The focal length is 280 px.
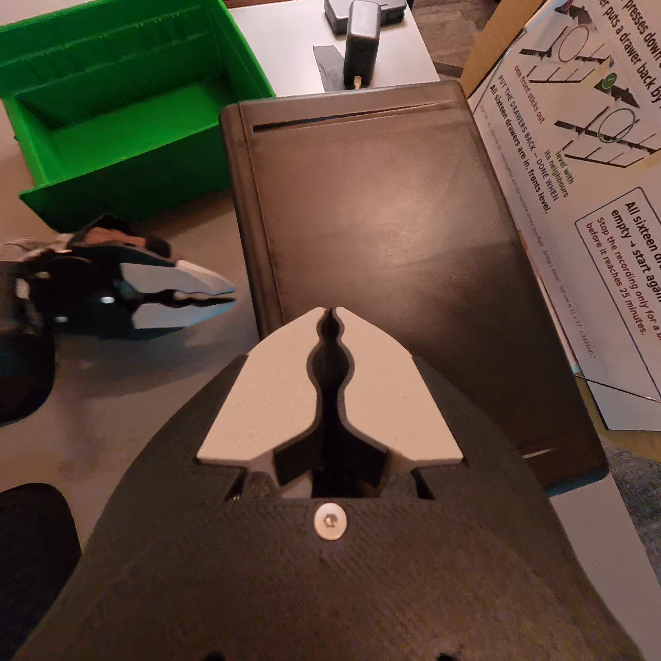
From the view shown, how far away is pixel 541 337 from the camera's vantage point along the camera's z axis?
153mm

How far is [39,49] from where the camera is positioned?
12.90 inches

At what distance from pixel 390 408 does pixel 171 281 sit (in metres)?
0.245

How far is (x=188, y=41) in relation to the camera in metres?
0.382

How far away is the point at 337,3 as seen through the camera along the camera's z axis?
0.450 meters

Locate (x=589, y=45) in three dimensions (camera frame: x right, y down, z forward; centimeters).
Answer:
(15.6, -17.2, 16.7)

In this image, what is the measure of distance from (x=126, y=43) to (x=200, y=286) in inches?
14.60

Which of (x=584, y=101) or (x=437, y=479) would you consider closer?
(x=437, y=479)

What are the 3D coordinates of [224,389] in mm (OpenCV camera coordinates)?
(-31, 18, 82)

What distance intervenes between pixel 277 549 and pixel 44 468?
42.9 cm

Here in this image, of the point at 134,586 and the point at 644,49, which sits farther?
the point at 644,49

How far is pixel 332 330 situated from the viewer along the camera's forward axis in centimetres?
12.8

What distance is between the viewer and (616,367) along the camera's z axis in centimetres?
18.2

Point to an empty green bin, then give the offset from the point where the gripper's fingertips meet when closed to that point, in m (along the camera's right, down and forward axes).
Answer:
(125, 143), offset (-0.296, -0.262, 0.256)

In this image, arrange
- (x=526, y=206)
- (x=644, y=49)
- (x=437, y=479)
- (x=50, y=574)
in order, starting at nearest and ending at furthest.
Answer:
(x=437, y=479) < (x=644, y=49) < (x=526, y=206) < (x=50, y=574)

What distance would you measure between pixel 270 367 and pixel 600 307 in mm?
221

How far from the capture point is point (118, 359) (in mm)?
342

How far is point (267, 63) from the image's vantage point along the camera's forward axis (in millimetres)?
444
